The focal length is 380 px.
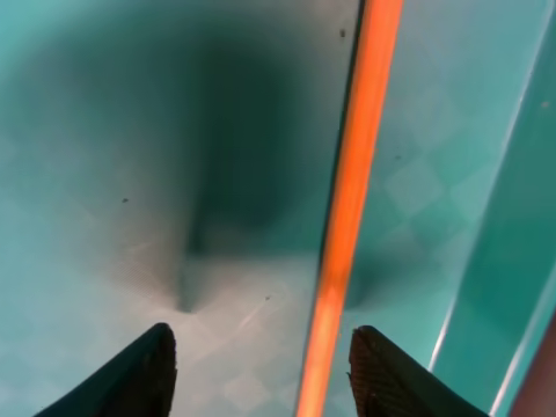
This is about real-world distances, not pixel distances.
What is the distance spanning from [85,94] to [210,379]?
0.089m

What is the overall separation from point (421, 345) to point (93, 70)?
0.117m

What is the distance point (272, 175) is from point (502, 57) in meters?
0.059

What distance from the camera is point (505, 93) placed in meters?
0.090

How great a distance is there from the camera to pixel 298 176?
95 mm

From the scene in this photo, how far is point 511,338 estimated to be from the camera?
92 millimetres

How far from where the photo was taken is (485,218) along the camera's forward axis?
101mm

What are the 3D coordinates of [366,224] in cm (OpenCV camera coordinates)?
(2.3, 0.4, 10.0)

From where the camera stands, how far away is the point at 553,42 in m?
0.086

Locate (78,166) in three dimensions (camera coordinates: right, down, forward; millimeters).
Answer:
(-50, -11, 91)

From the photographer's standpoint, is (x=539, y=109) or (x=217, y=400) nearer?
(x=539, y=109)

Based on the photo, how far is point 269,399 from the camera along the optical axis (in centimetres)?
11.9

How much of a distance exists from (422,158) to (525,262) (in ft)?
0.111

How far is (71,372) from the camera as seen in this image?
0.112 meters

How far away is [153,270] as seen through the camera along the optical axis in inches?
4.00

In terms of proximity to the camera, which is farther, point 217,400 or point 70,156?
point 217,400

